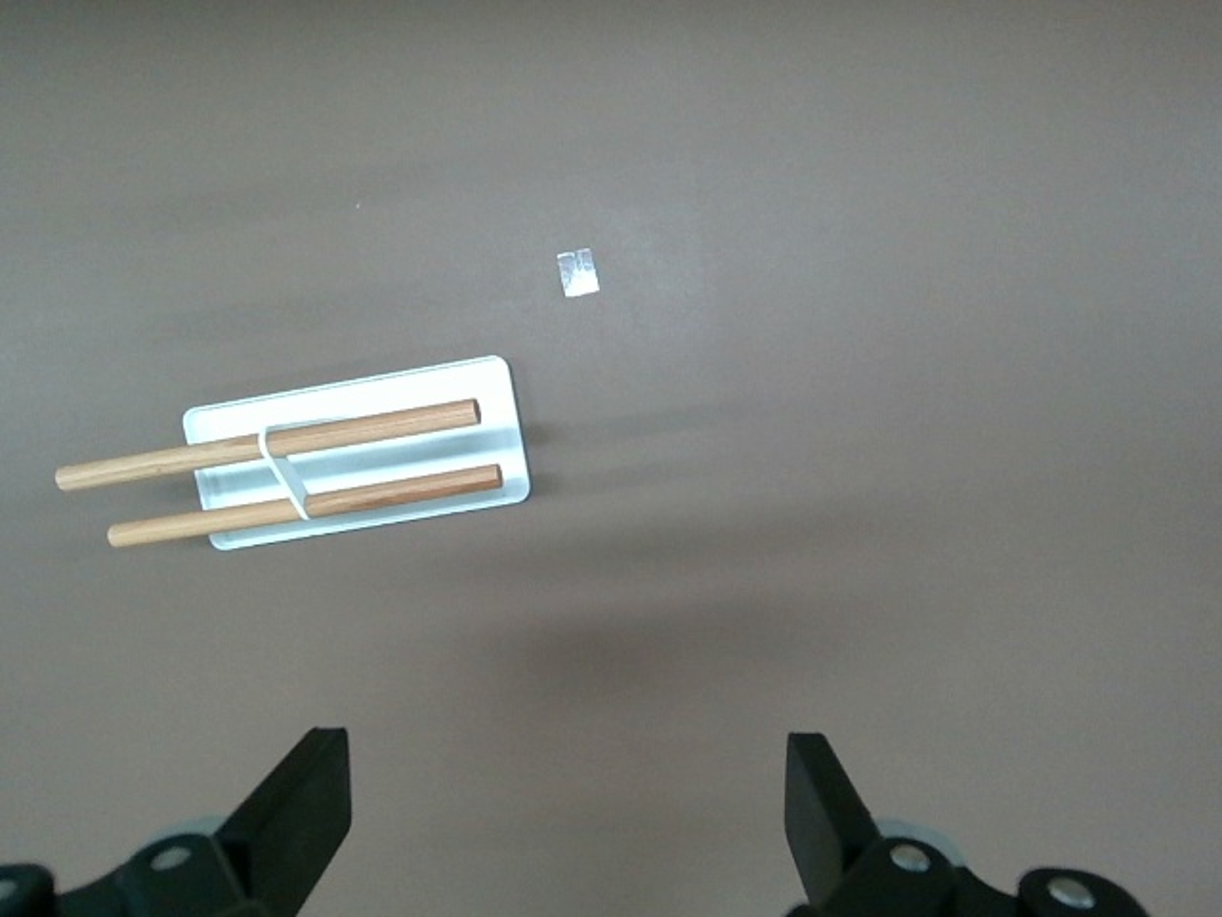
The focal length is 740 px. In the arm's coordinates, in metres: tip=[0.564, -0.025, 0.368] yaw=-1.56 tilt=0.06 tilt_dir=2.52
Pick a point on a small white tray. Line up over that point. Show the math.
Small white tray: pixel (489, 444)
Where the gripper would land: (623, 479)
Gap right in the picture ≈ -0.096 m
Gap up in the picture ≈ 0.028 m
Picture right, in the arm's axes = (cos(yaw), sin(yaw)) = (cos(-1.56), sin(-1.56)) = (0.011, -1.000)
Picture up, in the arm's axes = (-sin(yaw), cos(yaw)) = (1.000, 0.011)
Move = gap right · picture right + gap up · picture up = -0.096 · (0.011, -1.000) + 0.028 · (1.000, 0.011) = (0.027, 0.096) m
Target = tip + move = (0.564, -0.025) + (0.027, 0.096) = (0.591, 0.071) m
Distance to move = √(0.027² + 0.096²) = 0.100 m
Lined up to begin with (within 0.02 m)? 0.100 ≥ 0.02, so no
